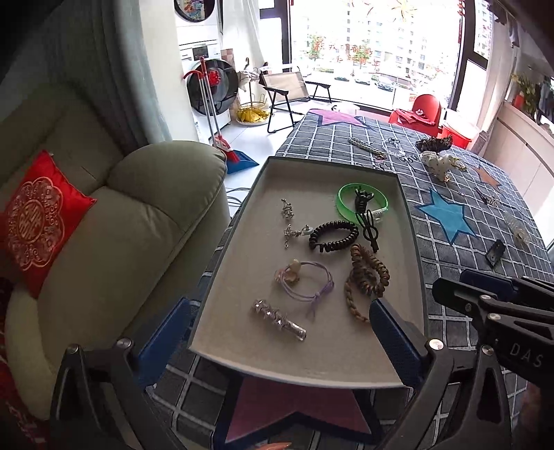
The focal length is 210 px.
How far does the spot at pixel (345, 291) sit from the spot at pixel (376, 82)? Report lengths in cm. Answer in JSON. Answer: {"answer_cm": 221.6}
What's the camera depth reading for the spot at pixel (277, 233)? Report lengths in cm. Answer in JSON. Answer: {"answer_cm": 26.2}
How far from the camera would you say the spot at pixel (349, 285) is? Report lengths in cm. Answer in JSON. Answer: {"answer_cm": 21.0}
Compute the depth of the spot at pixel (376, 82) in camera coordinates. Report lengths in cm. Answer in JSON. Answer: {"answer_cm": 152.1}
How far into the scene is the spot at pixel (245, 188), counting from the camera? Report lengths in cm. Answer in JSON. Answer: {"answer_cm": 120.5}
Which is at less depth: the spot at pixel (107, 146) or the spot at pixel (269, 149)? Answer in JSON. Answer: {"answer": "spot at pixel (107, 146)"}
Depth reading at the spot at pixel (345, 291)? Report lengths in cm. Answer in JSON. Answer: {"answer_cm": 21.0}
